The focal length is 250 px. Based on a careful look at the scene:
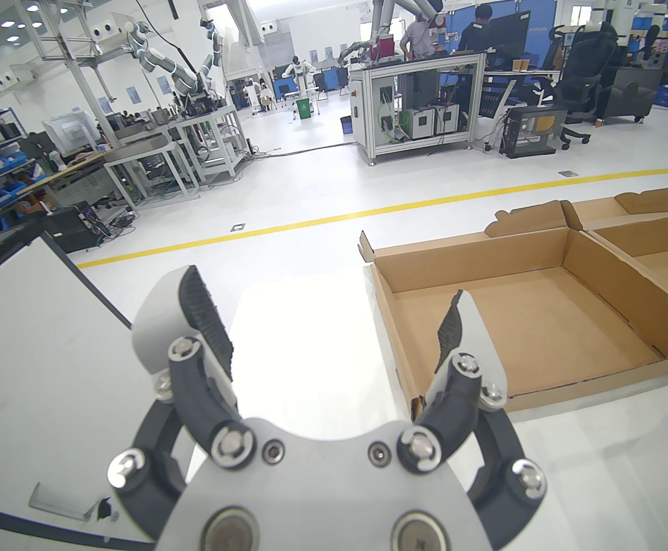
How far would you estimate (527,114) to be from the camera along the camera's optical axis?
2308 millimetres

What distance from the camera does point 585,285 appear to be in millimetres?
348

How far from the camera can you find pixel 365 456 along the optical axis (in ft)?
0.192

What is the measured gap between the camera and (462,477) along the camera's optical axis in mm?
217

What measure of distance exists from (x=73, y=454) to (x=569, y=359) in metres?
0.694

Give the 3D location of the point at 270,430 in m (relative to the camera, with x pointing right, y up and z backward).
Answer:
(-0.014, -0.039, -0.064)

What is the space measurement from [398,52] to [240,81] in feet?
16.293

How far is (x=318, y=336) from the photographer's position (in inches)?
14.78

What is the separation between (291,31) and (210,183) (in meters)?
4.238

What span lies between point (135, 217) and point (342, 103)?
5.045 m

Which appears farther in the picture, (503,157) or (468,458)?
(503,157)

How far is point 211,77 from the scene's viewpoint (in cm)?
359.5

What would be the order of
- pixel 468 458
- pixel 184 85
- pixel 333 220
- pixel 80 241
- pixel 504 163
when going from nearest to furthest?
pixel 468 458, pixel 333 220, pixel 504 163, pixel 80 241, pixel 184 85

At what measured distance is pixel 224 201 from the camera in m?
2.884

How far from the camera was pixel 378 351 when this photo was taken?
344 millimetres

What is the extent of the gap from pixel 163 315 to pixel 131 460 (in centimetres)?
4.3

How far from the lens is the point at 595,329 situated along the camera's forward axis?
29.5cm

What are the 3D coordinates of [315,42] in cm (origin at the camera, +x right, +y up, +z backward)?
(-21.1, 497.7, -498.0)

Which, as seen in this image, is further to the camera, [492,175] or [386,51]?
[386,51]

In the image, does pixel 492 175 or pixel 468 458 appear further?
pixel 492 175

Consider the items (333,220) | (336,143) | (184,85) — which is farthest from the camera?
(336,143)

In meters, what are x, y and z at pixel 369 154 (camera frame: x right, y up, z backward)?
(0.518, 1.452, -2.880)

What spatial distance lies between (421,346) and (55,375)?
54.1 cm
